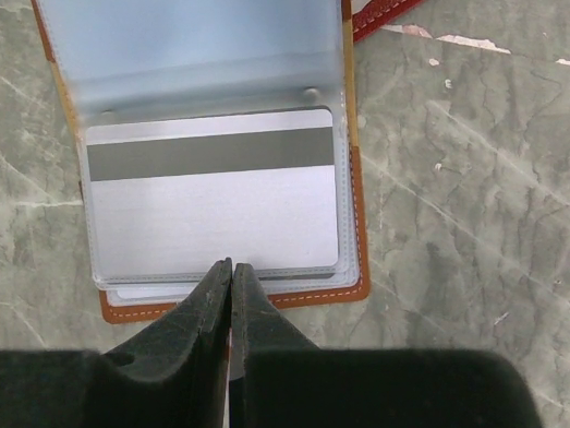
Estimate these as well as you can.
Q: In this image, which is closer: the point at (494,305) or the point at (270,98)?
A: point at (270,98)
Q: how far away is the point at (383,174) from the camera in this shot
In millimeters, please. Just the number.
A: 176
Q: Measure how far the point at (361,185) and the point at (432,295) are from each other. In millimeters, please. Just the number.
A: 51
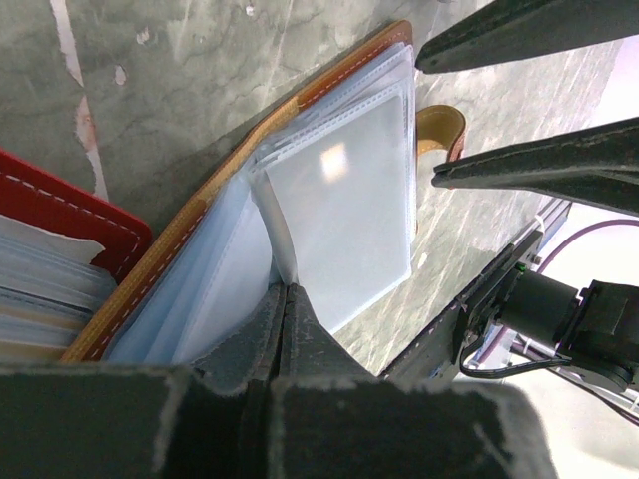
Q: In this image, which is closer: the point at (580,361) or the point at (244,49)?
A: point at (244,49)
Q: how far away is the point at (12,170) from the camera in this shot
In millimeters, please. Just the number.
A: 70
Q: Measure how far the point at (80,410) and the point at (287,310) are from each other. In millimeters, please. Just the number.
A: 85
